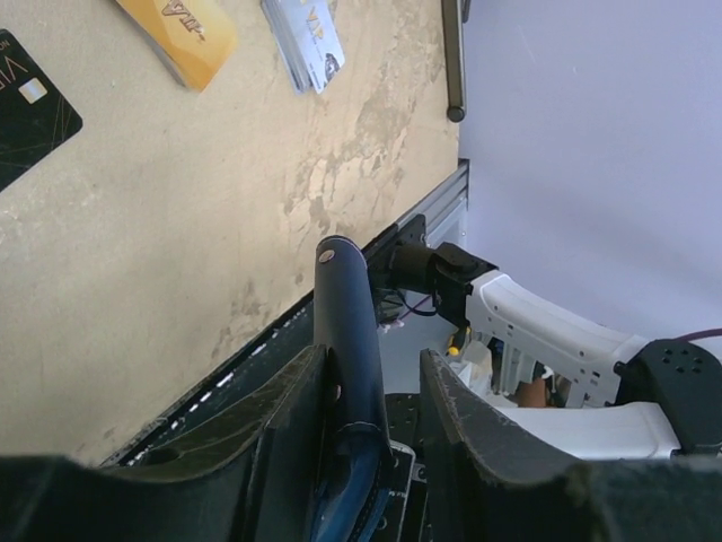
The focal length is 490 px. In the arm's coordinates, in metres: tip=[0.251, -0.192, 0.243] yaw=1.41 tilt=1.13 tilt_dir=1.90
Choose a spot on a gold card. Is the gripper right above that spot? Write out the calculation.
Gold card: pixel (188, 25)
Going straight down, the gripper lands at: (364, 352)
Gap right in the image: about 0.141 m (measured parallel to the ground, though from here the point appears left of the landing spot)
Gap up in the image: about 0.106 m
Image right, in the arm's axes = (cos(yaw), sin(yaw)) = (cos(1.41), sin(1.41)) = (0.160, 0.987)
Image up, in the arm's axes = (-sin(yaw), cos(yaw)) = (-0.987, 0.160)
Move = gap right * image right + gap up * image up = 0.141 * (0.160, 0.987) + 0.106 * (-0.987, 0.160) = (-0.082, 0.156) m
New position = tip + move = (0.251, -0.192) + (-0.082, 0.156) = (0.169, -0.036) m
Length of the move = sqrt((-0.082)^2 + 0.156^2) = 0.176 m
Lined up (within 0.02 m)? 0.176 >= 0.02, so no
